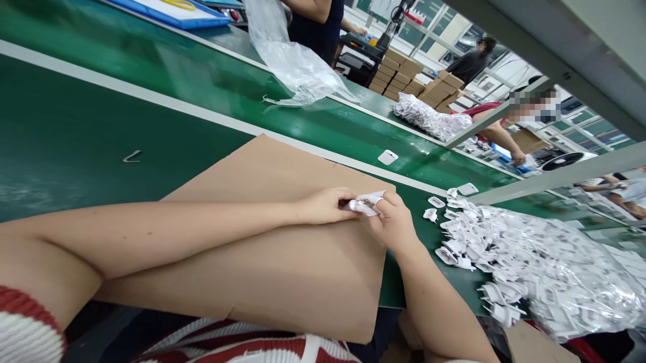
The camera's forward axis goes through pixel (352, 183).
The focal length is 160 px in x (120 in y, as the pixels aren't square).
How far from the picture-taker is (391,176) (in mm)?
461

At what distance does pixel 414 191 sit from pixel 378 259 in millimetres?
269

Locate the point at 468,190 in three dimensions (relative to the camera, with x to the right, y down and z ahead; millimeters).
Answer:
(415, 31, 563)

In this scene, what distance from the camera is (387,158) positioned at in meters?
0.481

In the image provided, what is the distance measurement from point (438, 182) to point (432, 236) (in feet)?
0.851

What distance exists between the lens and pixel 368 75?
7.641 feet

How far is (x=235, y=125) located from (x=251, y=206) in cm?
29.2

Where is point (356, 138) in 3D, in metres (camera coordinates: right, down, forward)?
(0.013, -0.211, 0.553)

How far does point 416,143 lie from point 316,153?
0.684 m

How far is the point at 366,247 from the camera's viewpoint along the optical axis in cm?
29.9

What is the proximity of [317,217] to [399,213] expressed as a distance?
126mm

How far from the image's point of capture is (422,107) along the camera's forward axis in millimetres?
746

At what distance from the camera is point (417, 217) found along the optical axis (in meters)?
0.421

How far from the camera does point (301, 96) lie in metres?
0.539

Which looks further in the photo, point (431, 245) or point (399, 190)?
point (399, 190)

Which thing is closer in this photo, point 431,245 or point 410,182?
point 431,245

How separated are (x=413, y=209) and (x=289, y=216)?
0.337 meters

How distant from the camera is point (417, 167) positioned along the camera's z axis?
1.921 feet

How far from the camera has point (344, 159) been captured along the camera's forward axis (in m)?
0.422

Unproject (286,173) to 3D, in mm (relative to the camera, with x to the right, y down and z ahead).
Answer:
(-142, -31, 340)
